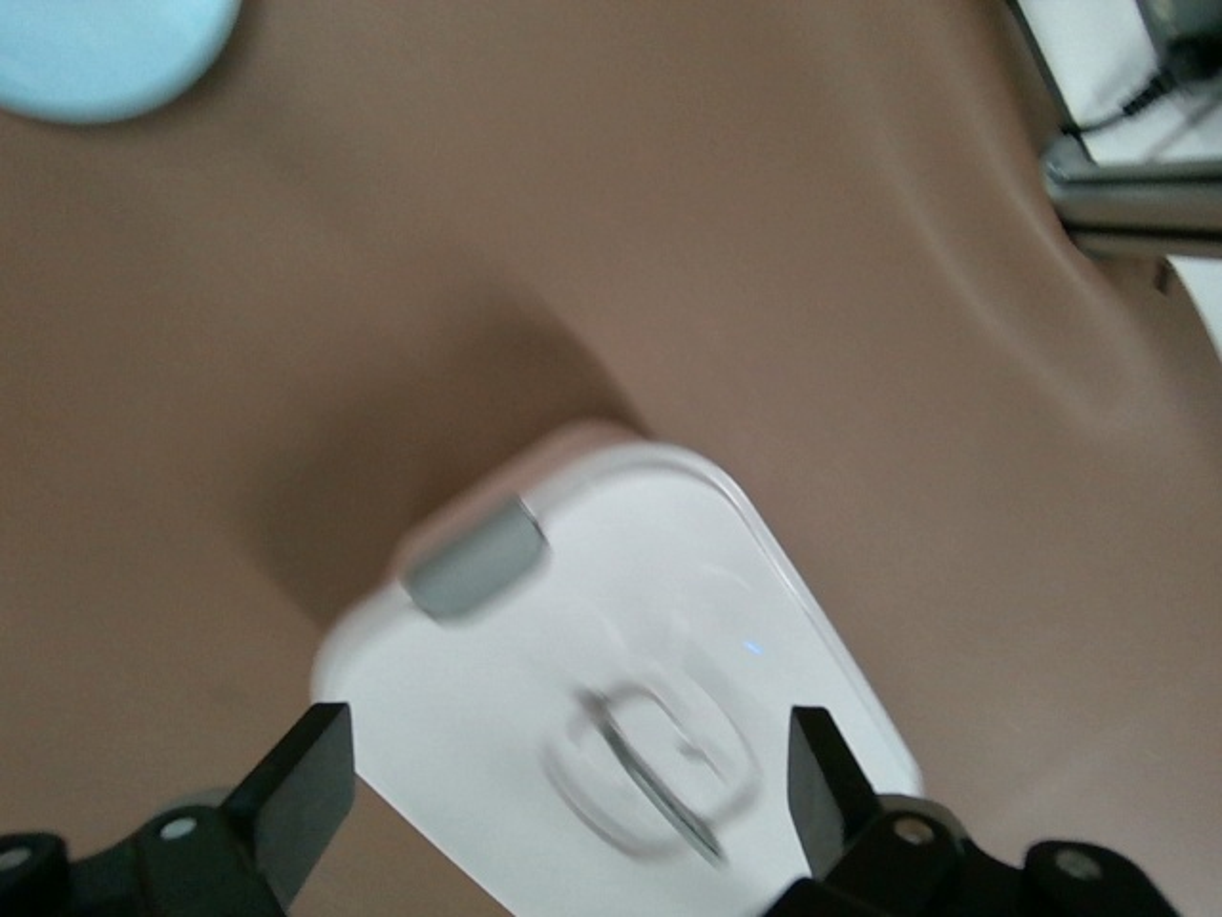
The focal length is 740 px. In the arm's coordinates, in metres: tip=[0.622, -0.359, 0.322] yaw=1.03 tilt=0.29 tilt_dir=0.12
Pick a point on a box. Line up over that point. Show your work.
Box: at (571, 575)
Going straight down, the gripper lands at: (506, 407)
Error right in the picture: about 0.021 m
Error up in the picture: about -0.046 m
Picture right, in the arm's axes = (cos(yaw), sin(yaw)) = (cos(1.03), sin(1.03)) = (0.515, 0.857)
Picture up, in the arm's axes = (-sin(yaw), cos(yaw)) = (-0.857, 0.515)
Move = error right * picture right + error up * picture up = 0.021 * (0.515, 0.857) + (-0.046) * (-0.857, 0.515) = (0.050, -0.006) m
Goal = tip + move = (0.622, -0.359) + (0.050, -0.006) = (0.672, -0.365) m
Length of the move = sqrt(0.050^2 + (-0.006)^2) = 0.050 m
Already lined up (within 0.02 m)? 0.050 >= 0.02, so no
